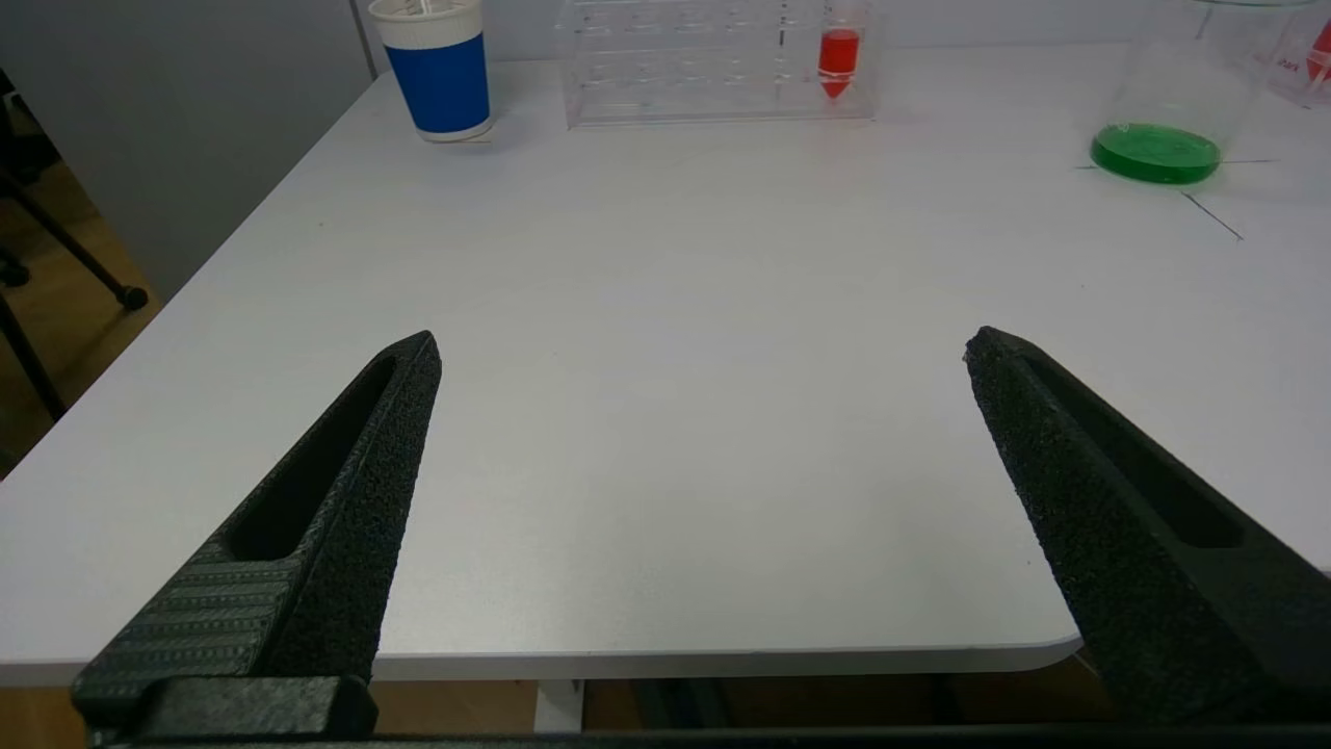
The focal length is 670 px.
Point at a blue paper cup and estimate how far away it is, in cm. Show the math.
Location: (432, 34)
Opposite edges: (395, 72), (485, 64)
Size in pixels = sqrt((485 - 395)**2 + (72 - 64)**2) = 90 px
Real size ~ 6.4 cm
Distance = focal length * real size / size in pixels = 670 * 6.4 / 90 = 47.6 cm
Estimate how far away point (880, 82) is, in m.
0.58
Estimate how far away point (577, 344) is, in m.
0.33
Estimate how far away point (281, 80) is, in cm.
72.7
